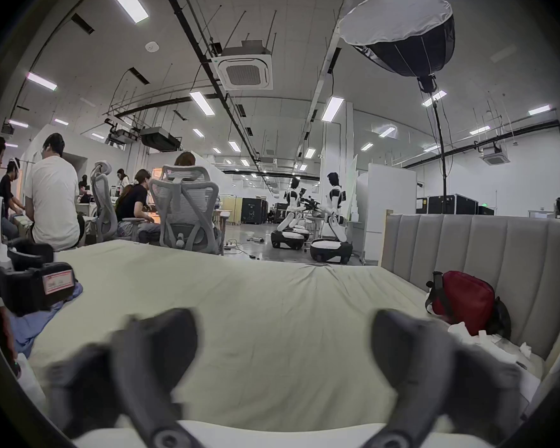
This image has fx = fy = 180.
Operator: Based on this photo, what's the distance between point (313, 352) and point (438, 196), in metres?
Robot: Looks like 4.368 metres.
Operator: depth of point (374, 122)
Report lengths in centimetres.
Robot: Looks like 564.9 centimetres.
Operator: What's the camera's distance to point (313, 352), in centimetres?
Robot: About 32.4 centimetres.
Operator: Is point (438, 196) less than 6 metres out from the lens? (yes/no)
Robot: Yes.
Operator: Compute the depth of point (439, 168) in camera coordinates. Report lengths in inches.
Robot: 190.4 inches or so.
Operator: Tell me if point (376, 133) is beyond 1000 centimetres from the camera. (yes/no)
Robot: No.
